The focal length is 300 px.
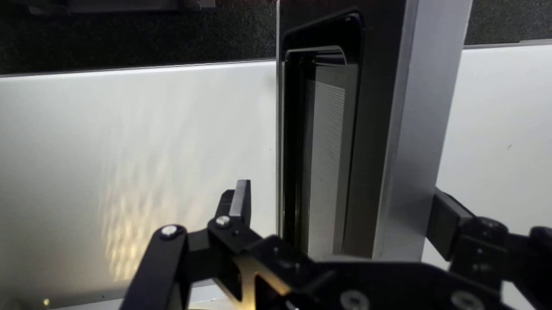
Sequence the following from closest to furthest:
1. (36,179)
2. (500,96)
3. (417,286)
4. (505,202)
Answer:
(417,286) < (36,179) < (500,96) < (505,202)

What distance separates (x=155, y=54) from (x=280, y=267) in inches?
49.74

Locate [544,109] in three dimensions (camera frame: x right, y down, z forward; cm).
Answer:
(41.3, -6.9, 44.7)

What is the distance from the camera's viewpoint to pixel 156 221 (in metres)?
0.396

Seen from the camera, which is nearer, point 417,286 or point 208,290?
point 417,286

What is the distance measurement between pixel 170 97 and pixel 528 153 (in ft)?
1.785

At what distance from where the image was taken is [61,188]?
0.361 meters

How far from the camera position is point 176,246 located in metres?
0.100

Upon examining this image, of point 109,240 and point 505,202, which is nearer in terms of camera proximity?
point 109,240

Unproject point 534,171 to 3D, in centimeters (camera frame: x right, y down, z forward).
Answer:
(42.9, 2.7, 48.3)

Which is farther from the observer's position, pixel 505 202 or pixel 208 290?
pixel 505 202

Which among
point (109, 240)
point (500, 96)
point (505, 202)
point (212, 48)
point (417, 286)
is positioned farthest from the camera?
point (212, 48)

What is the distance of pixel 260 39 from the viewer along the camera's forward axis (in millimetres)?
1230

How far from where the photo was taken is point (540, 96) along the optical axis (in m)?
0.439

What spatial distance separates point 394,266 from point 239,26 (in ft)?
4.118

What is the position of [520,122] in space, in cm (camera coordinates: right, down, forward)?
(37.7, -4.9, 44.8)

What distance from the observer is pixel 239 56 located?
4.056 feet

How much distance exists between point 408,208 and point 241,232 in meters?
0.079

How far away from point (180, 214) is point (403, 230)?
0.322 m

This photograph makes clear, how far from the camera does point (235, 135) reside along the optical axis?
37.8cm

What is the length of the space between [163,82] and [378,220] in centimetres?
29.5

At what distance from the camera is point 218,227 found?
0.111m
